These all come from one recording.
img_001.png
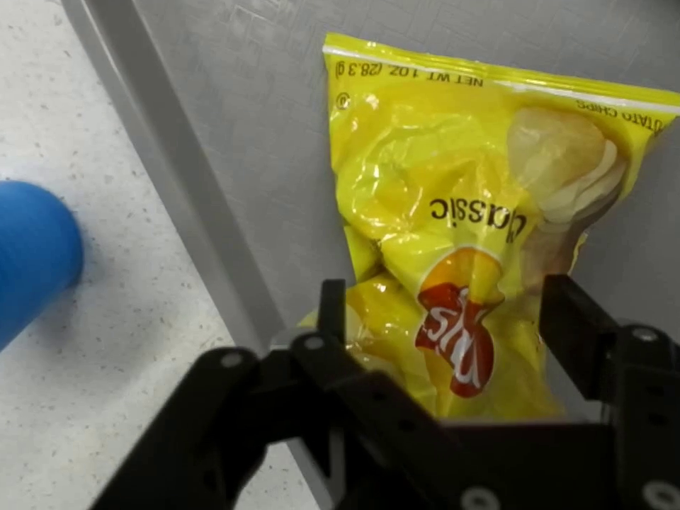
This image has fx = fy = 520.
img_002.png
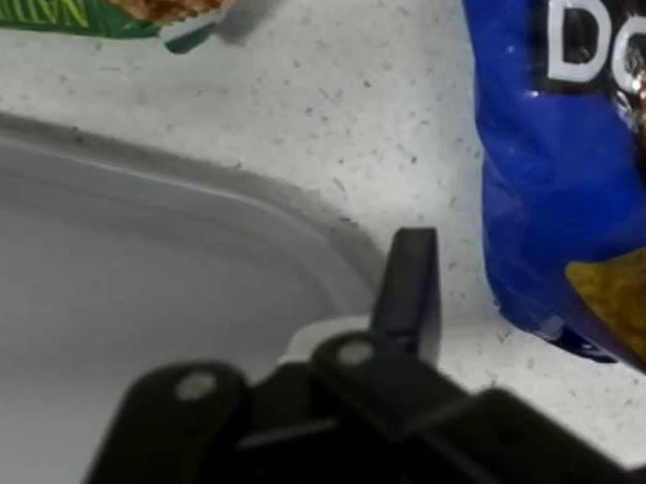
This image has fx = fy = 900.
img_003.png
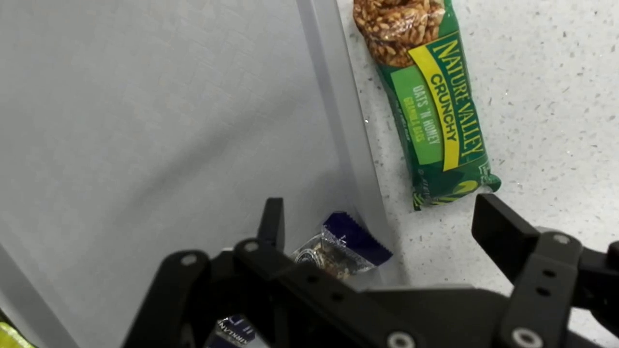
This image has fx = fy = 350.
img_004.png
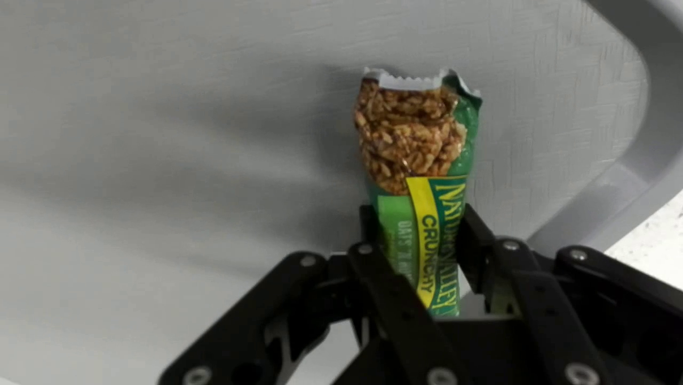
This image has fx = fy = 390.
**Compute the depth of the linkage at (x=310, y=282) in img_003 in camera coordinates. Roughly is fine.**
91 millimetres

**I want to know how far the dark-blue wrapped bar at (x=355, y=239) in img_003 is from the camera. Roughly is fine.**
218 millimetres

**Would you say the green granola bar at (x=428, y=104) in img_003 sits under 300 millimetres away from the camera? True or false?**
True

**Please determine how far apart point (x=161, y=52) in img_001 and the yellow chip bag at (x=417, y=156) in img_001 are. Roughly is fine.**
117 millimetres

